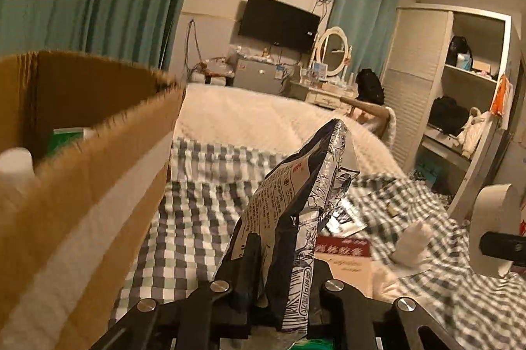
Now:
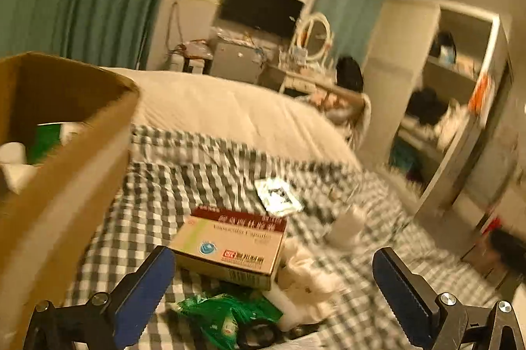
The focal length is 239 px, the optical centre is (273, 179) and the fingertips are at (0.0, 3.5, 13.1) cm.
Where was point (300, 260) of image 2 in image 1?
[389, 285]
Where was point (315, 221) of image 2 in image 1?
[377, 240]
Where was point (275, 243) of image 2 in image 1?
[366, 271]
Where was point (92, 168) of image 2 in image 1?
[134, 173]
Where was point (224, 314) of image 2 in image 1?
out of view
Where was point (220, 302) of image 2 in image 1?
[308, 349]
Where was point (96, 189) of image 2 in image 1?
[137, 207]
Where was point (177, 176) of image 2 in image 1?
[225, 196]
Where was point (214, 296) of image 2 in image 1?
[298, 342]
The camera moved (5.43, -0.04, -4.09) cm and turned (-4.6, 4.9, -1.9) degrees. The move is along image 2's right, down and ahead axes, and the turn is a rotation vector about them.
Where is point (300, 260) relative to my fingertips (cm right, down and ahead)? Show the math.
Match in image 1: (389, 285)
Lens distortion: too large to triangulate
Estimated depth ≈ 22.9 cm
Right of the camera ≈ 2.7 cm
Down from the camera ≈ 8.0 cm
Offset = (right, down, depth) - fingertips = (2.7, 8.0, 22.9) - (0.0, 3.5, 13.1) = (2.7, 4.5, 9.8) cm
If I closed now, would that point be between the fingertips? no
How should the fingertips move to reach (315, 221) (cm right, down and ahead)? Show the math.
Match in image 1: (377, 240)
Lens distortion: too large to triangulate
Estimated depth ≈ 36.9 cm
Right of the camera = (x - centre x) * depth / focal length = (315 - 273) * 36.9 / 239 = 6.5 cm
Down from the camera = (y - centre y) * depth / focal length = (221 - 179) * 36.9 / 239 = 6.5 cm
Offset = (right, down, depth) - fingertips = (6.5, 6.5, 36.9) - (0.0, 3.5, 13.1) = (6.5, 3.0, 23.8) cm
If I closed now, would that point be between the fingertips? no
